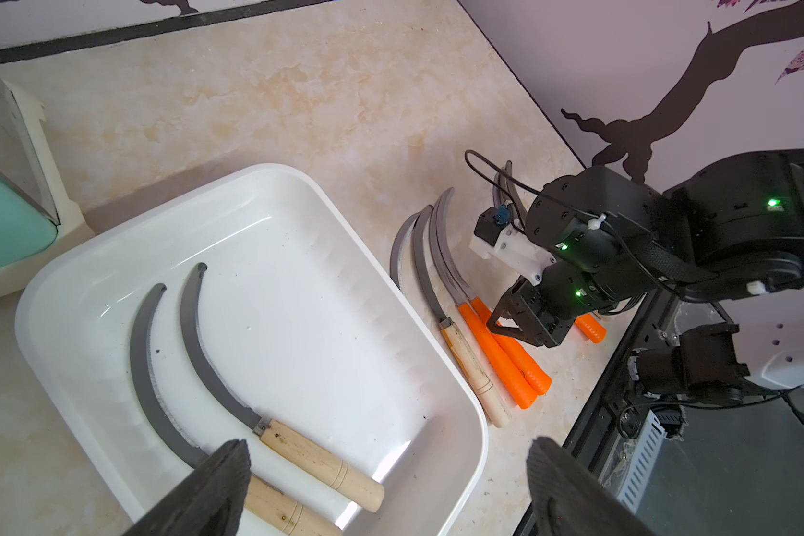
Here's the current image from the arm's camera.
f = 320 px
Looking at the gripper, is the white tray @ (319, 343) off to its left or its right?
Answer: left
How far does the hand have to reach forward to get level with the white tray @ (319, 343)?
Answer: approx. 0.218 m
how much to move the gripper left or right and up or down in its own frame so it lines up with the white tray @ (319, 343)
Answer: left 0.070 m, then down 0.130 m
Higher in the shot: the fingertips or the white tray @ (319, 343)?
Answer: the white tray @ (319, 343)
